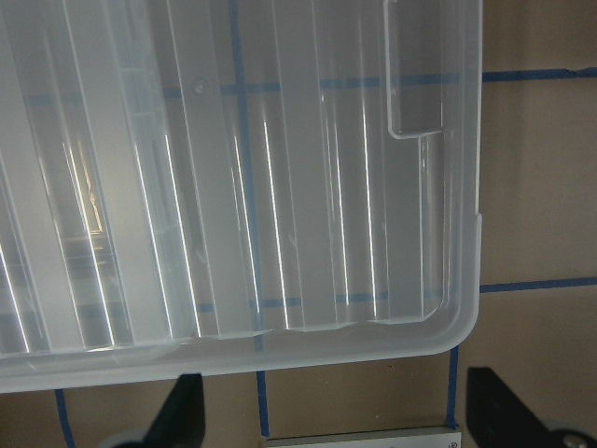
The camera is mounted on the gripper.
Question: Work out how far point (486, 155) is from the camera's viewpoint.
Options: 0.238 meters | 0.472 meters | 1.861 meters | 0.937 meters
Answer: 0.472 meters

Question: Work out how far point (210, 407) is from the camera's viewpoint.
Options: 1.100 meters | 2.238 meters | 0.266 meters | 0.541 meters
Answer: 0.541 meters

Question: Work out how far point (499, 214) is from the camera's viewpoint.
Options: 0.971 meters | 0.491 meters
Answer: 0.491 meters

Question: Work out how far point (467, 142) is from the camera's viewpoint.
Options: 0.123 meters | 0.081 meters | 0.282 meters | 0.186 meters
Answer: 0.282 meters

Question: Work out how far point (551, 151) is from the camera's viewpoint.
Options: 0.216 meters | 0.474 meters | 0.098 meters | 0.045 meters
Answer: 0.474 meters

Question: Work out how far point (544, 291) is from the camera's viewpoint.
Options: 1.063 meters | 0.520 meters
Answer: 0.520 meters

